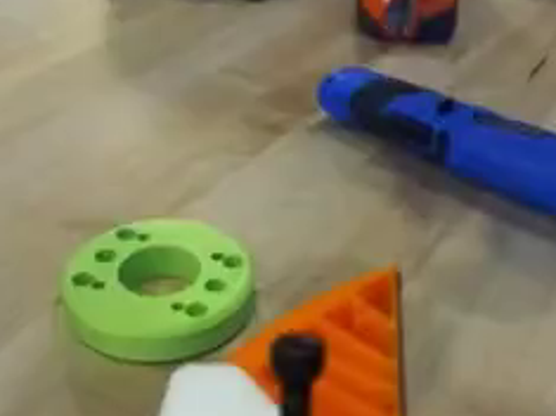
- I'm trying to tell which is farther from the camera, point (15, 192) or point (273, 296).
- point (15, 192)
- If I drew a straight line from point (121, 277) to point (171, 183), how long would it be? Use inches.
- about 4.3 in
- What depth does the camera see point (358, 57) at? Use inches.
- about 26.6 in
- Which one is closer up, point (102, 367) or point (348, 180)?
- point (102, 367)
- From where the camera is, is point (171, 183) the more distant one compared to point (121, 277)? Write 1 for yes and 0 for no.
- 1
